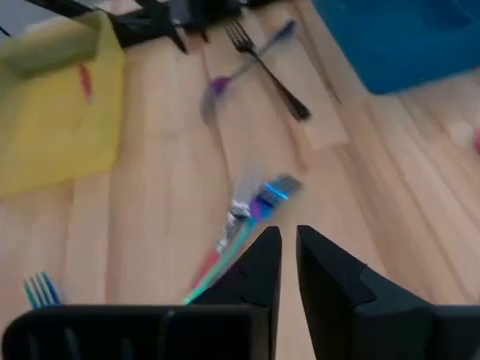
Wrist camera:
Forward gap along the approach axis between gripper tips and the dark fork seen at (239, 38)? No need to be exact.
0.43 m

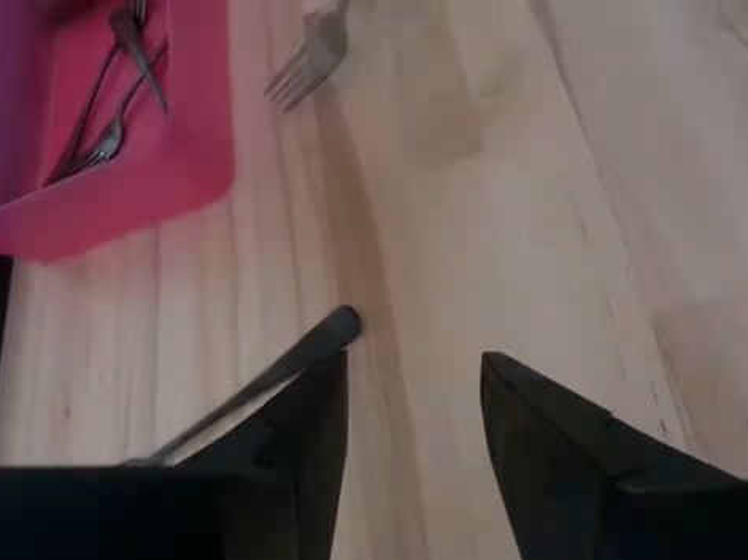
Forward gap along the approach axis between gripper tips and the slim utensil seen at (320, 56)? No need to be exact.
0.26 m

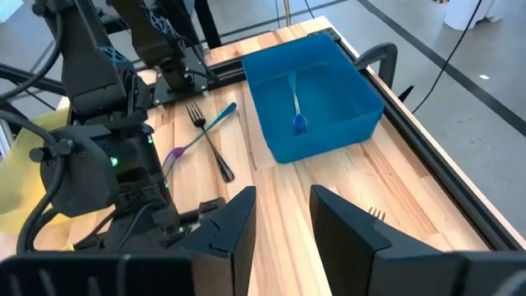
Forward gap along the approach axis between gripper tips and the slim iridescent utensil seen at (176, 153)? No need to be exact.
0.36 m

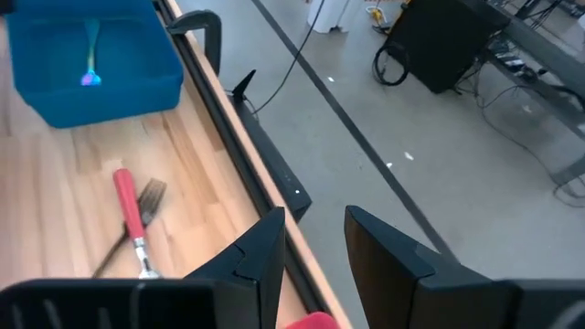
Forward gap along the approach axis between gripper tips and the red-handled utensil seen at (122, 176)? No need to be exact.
0.23 m

